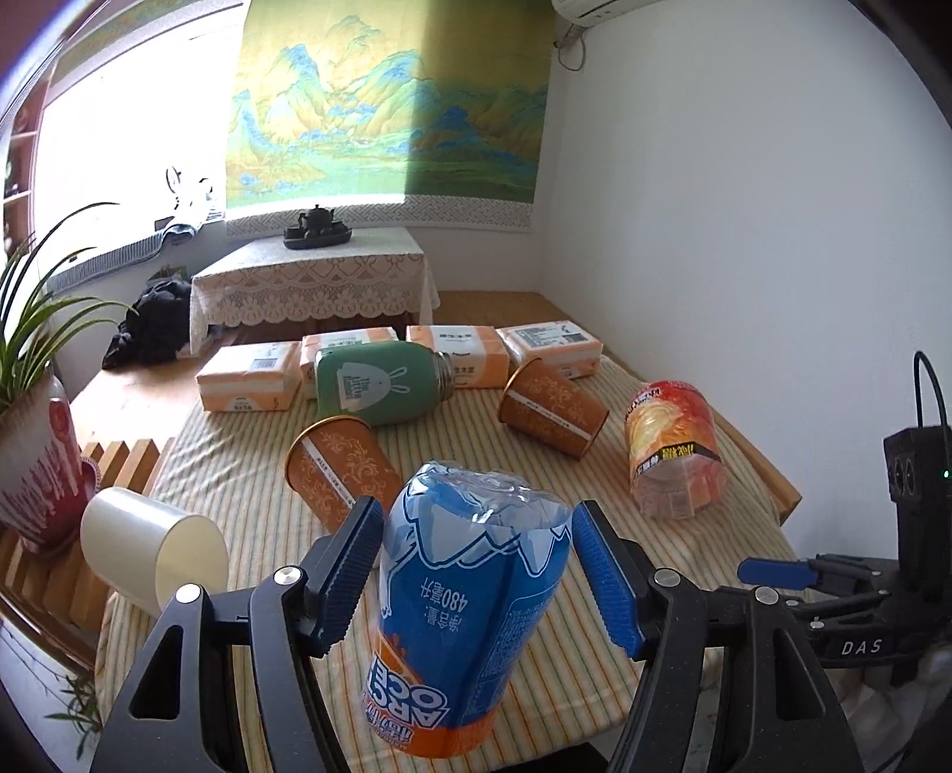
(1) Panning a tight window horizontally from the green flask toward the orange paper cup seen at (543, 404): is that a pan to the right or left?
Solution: right
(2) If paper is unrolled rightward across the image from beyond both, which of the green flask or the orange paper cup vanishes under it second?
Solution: the orange paper cup
